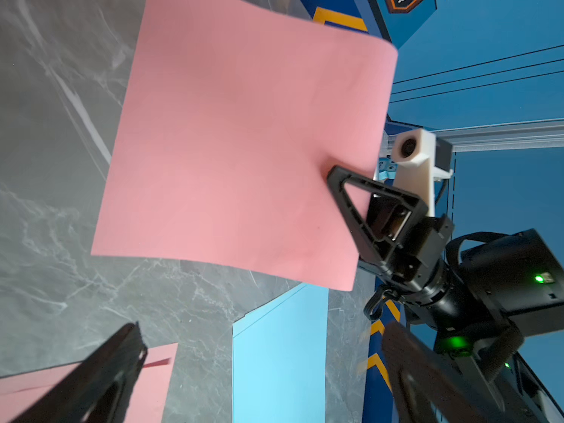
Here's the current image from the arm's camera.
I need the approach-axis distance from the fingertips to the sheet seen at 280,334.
16 centimeters
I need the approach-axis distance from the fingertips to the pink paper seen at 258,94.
17 centimeters
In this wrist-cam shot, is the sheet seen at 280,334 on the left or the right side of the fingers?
right
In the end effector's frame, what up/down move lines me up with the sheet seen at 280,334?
down 22 centimeters
